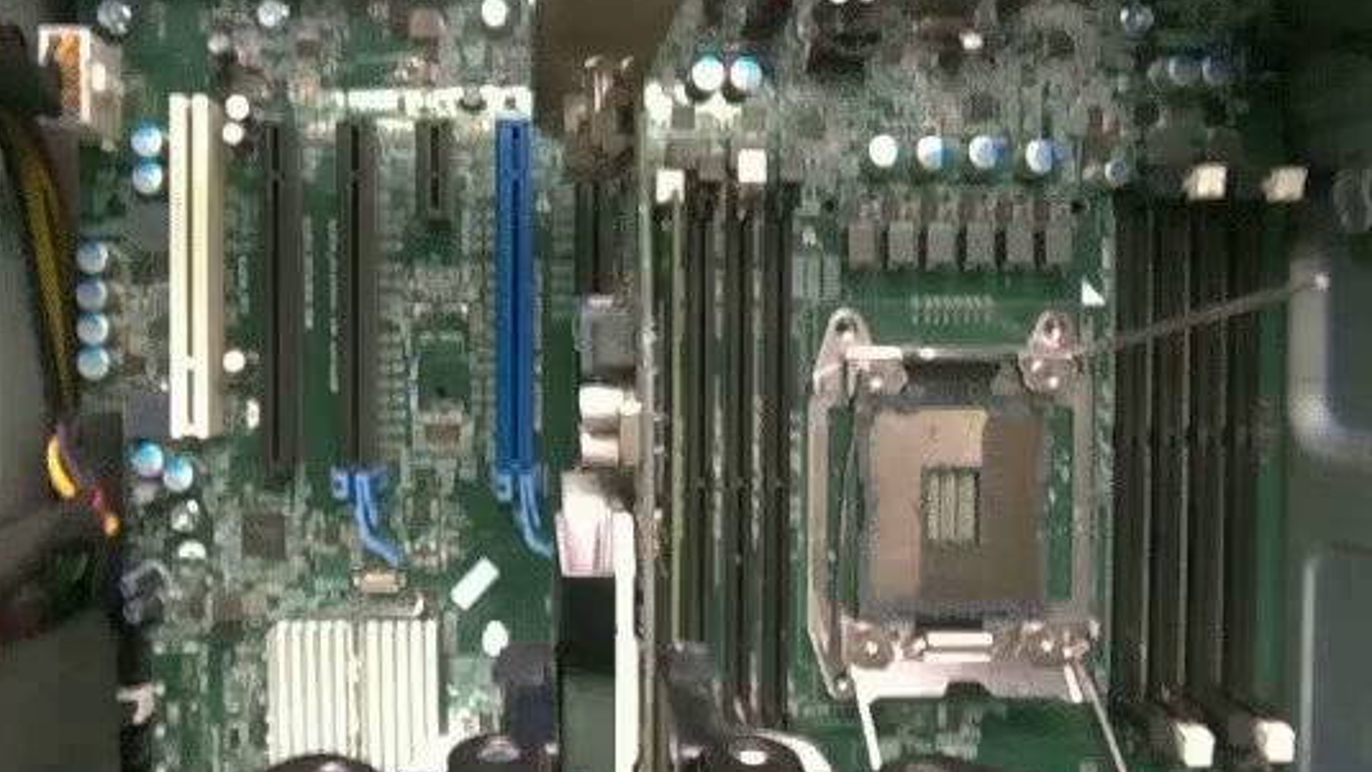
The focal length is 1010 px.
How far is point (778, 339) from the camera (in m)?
0.264
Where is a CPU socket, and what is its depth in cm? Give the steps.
Position in the image: (947, 450)
Opposite edges: (951, 347), (951, 683)
Apparent size = 683 - 347 = 336 px
Actual size ≈ 8.7 cm
Depth = focal length · actual size / apparent size = 1010 · 8.7 / 336 = 26.2 cm
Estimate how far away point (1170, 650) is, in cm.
26.6
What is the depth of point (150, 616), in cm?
26.5
